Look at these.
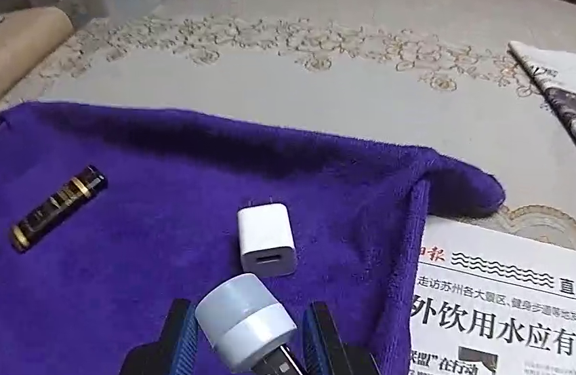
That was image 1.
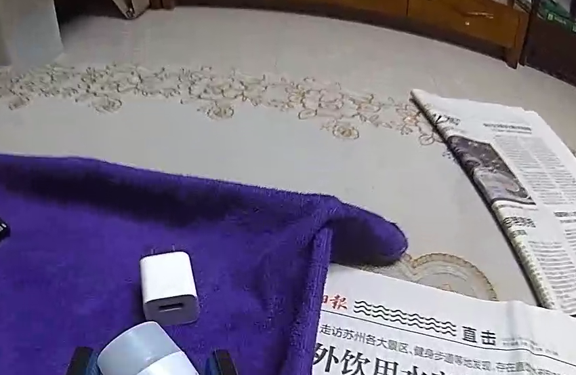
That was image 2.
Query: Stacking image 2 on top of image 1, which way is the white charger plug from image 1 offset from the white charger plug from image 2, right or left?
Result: right
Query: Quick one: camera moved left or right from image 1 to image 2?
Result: right
